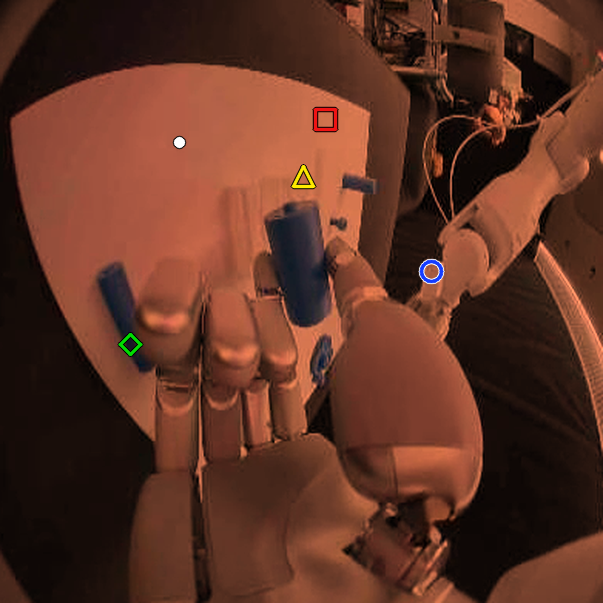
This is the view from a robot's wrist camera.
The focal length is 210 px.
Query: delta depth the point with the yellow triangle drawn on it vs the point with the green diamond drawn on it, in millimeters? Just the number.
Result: 96
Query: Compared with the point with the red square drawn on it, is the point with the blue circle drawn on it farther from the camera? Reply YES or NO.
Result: YES
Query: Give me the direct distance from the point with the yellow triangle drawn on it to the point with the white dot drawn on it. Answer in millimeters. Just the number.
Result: 115
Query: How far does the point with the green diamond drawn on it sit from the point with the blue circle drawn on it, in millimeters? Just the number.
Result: 366
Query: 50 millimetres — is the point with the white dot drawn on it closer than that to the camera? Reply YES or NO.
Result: NO
